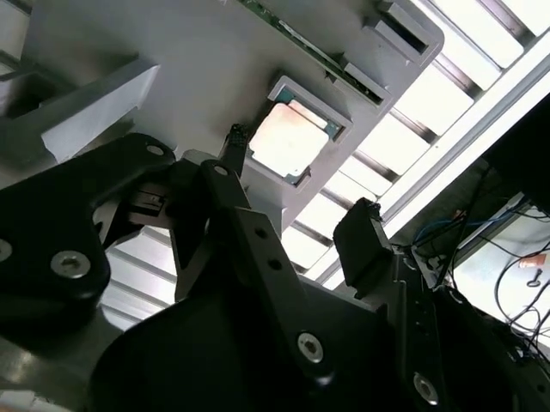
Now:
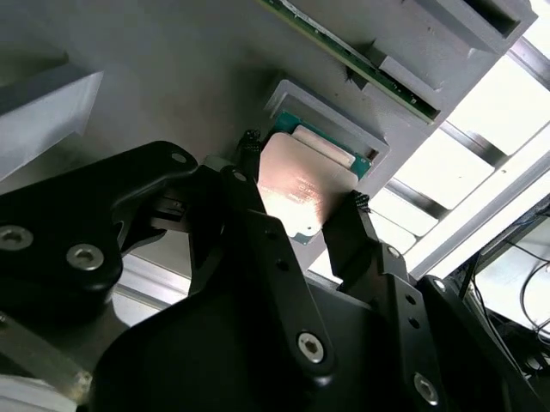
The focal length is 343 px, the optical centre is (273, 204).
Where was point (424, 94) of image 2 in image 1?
[374, 89]
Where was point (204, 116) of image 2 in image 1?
[227, 99]
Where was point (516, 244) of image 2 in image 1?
[491, 240]
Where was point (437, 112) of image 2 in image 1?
[382, 100]
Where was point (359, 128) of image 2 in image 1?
[333, 110]
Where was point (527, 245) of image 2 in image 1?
[501, 242]
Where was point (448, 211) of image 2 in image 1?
[399, 176]
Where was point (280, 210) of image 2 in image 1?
[278, 164]
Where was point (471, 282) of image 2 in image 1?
[449, 275]
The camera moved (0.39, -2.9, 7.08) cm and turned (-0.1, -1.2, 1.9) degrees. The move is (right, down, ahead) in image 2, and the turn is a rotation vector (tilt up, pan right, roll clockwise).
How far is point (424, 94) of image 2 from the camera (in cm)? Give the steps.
In image 1: (374, 89)
Lens distortion: small
With the camera's turn undone = (374, 89) rotated by (0.1, 1.2, -1.9) degrees = (378, 84)
Disparity in x = 378 - 424 = -46 px
Pixels from centre = 378 - 273 = 105 px
Depth = (focal length · move right - pixels from centre · move ahead) / disparity = (343 · 0.39 - 105 · 7.08) / (-46) = (133.77 - 743.4) / (-46) = -609.63 / (-46) = 13.3 cm
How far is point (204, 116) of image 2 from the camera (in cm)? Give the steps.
In image 1: (227, 99)
Lens distortion: small
With the camera's turn undone = (227, 99) rotated by (0.1, 1.2, -1.9) degrees = (231, 100)
Disparity in x = 231 - 204 = 27 px
Pixels from centre = 231 - 273 = -42 px
Depth = (focal length · move right - pixels from centre · move ahead) / disparity = (343 · 0.39 - (-42) · 7.08) / 27 = (133.77 - (-297.36)) / 27 = 431.13 / 27 = 16.0 cm
